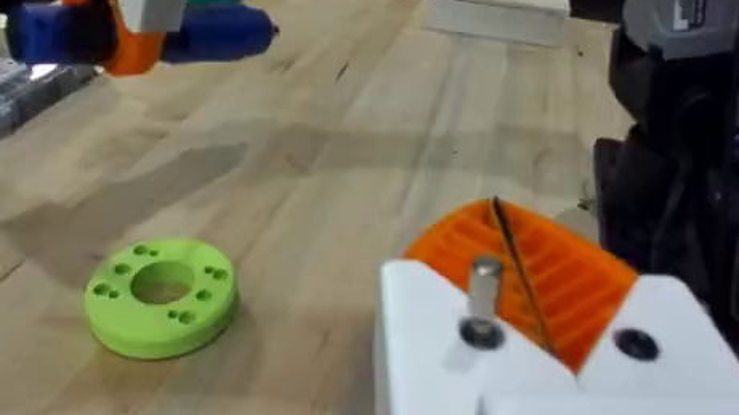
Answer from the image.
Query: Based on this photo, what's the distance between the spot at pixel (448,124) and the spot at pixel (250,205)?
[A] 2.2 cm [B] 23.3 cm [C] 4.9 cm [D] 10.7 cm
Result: B
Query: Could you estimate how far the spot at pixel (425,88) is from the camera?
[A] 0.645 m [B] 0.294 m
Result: A
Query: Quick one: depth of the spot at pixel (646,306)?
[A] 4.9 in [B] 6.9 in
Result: A
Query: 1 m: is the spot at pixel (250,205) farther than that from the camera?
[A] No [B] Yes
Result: A
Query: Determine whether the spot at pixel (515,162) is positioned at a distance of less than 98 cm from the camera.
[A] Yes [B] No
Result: A
